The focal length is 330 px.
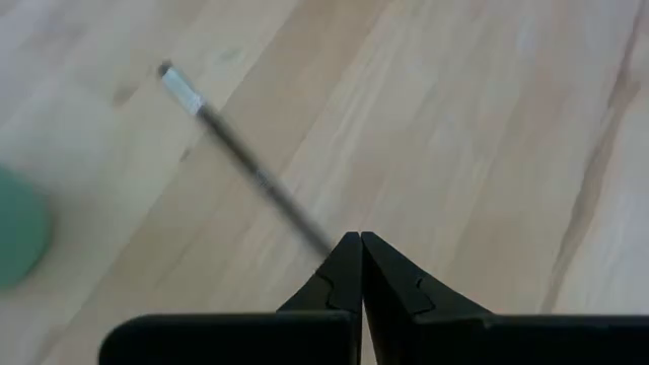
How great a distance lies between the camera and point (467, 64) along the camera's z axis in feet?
0.627

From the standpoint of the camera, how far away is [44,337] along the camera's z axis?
14.0cm

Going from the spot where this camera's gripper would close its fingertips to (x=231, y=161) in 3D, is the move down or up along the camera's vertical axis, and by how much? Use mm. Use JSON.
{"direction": "up", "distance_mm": 31}

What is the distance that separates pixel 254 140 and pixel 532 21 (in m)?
0.187

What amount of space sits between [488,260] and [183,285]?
146 mm

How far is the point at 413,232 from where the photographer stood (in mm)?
162

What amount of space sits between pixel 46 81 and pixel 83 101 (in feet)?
0.079

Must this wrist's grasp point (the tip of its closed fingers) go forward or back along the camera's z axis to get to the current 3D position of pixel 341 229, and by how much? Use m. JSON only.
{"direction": "forward", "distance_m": 0.051}

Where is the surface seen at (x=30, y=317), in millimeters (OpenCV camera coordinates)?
(-130, 58, 142)

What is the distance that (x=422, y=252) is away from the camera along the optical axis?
6.29 inches

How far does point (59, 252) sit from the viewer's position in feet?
0.492

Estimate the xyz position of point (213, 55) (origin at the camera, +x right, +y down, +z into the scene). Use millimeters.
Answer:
(-64, -73, 183)

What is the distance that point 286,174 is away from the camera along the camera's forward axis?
6.56 inches

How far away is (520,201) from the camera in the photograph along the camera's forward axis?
170 millimetres

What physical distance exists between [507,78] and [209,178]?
6.95 inches

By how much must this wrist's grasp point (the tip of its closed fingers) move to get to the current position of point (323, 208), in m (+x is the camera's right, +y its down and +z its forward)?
(-0.012, -0.008, 0.054)

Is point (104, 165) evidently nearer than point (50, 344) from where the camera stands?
No

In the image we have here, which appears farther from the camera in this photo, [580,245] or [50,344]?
[580,245]

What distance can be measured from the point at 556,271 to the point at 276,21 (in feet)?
0.662

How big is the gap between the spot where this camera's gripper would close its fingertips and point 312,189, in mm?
61

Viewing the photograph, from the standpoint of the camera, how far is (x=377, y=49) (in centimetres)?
19.0

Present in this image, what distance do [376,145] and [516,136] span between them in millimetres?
79

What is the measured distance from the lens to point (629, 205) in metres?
0.173

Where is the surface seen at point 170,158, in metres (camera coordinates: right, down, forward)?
(-0.079, -0.014, 0.165)
